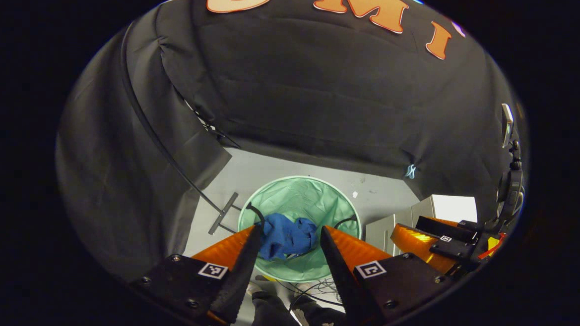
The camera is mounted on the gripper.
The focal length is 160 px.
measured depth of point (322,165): 1.084 m
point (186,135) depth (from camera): 0.774 m
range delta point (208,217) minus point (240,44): 0.387 m
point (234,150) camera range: 1.121 m
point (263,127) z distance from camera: 0.865 m
